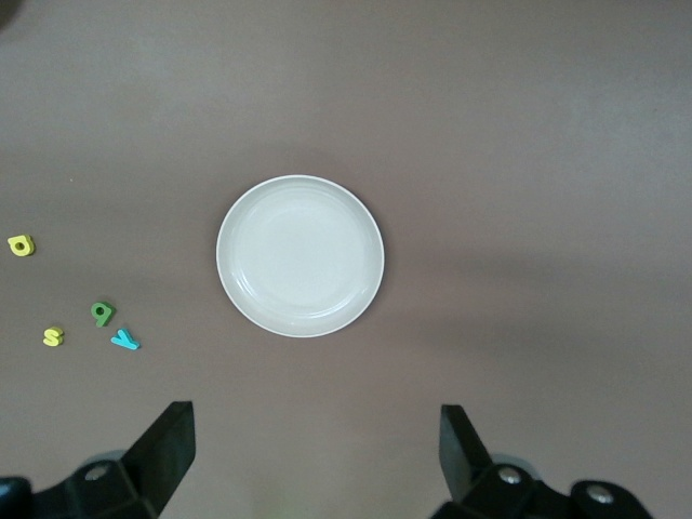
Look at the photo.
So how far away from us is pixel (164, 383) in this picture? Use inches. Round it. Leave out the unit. 22
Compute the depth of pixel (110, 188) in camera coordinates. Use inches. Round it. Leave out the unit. 20
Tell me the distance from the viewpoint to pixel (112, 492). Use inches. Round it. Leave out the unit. 4
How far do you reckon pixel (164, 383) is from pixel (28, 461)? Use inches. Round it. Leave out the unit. 10
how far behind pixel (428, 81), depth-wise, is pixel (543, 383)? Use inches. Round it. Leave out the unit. 3
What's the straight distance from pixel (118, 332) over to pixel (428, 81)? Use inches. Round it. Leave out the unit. 20
